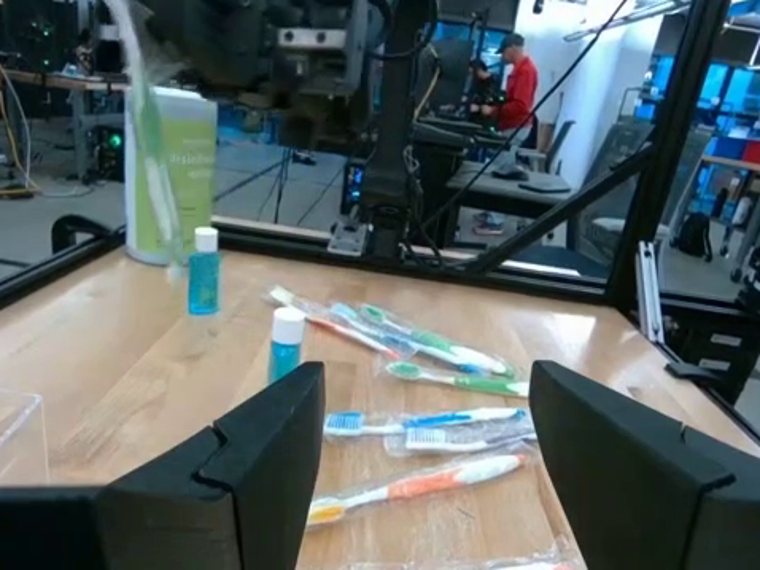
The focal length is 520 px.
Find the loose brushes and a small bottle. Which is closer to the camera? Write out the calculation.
Loose brushes: at (422, 427), depth ≈ 40.6 cm
Small bottle: at (202, 273), depth ≈ 53.1 cm
Comparison: 40.6 < 53.1
Closer: loose brushes
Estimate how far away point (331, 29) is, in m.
0.298
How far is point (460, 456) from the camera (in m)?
0.384
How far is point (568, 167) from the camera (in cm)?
482.5
